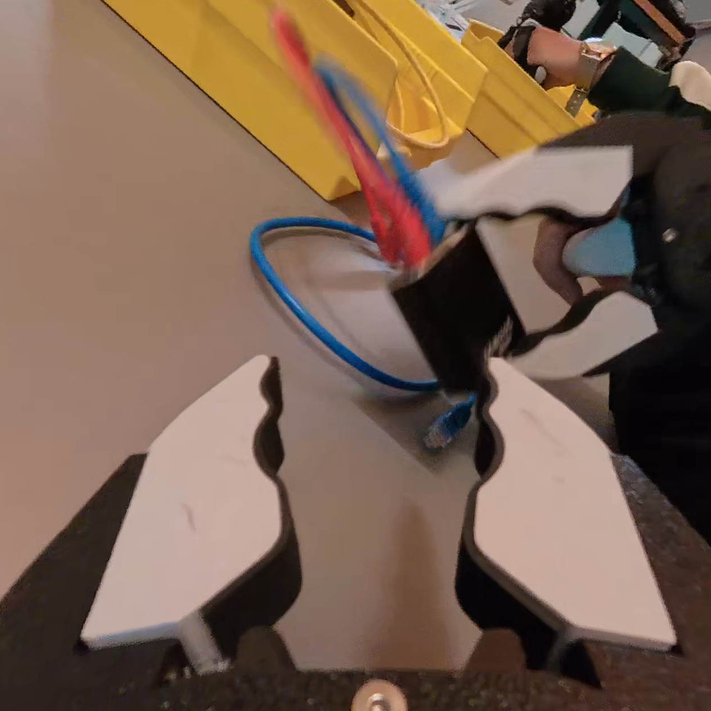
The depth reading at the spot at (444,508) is 0.22 m.
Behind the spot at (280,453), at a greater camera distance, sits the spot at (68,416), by 0.06 m.
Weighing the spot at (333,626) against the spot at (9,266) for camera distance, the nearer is the spot at (333,626).
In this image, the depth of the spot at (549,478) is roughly 0.08 m.
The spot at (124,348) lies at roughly 0.19 m from the camera.
